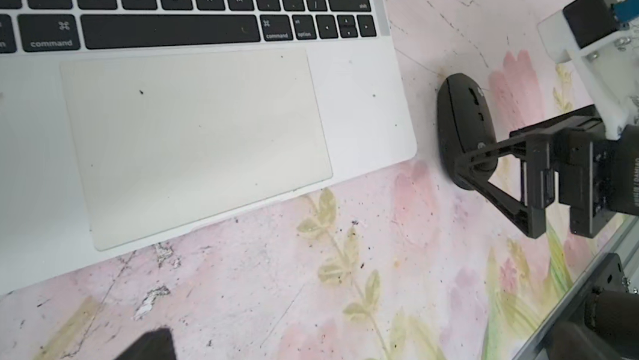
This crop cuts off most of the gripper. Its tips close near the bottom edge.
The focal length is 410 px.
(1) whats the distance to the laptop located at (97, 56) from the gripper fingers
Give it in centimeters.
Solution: 18.6 cm.
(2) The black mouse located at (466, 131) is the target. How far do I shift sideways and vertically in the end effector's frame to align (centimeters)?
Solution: Right: 8.6 cm / down: 7.3 cm.
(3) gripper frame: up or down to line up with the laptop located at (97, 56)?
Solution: Up.
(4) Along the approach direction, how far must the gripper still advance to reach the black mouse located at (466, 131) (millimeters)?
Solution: 242 mm.
